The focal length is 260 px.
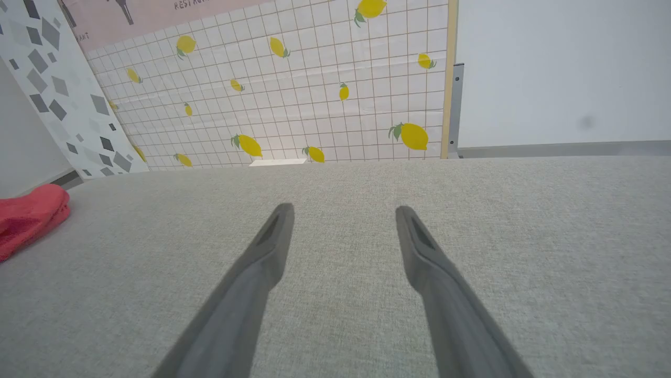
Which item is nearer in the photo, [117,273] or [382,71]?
[117,273]

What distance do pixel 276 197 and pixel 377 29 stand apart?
0.59 m

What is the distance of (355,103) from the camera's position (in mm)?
773

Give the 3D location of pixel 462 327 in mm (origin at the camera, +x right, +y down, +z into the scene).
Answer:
(30, 33, 60)

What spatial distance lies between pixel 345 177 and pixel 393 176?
55mm

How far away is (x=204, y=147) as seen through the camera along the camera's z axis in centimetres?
101.1

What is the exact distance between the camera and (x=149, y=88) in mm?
922

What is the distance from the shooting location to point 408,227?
0.300 ft

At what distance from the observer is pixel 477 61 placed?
768mm

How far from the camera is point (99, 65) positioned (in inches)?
36.01

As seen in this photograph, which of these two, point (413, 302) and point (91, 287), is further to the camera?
point (91, 287)

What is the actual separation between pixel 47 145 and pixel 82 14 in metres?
1.16

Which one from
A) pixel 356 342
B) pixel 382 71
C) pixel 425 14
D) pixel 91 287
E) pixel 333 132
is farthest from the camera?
pixel 333 132

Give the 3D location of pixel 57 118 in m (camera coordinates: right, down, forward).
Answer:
(-1.274, -0.313, 1.125)

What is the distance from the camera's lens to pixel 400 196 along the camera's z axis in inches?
9.84

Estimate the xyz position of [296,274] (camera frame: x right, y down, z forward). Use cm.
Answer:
(-2.7, 6.2, 18.4)

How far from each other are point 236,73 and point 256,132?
7.84 inches

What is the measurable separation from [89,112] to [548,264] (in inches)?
59.68

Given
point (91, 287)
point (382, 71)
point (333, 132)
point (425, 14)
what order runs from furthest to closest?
point (333, 132), point (382, 71), point (425, 14), point (91, 287)

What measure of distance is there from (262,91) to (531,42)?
2.643ft

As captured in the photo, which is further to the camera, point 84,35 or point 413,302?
point 84,35

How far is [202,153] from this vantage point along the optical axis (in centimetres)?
103.3

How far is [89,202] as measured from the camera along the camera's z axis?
0.36 metres
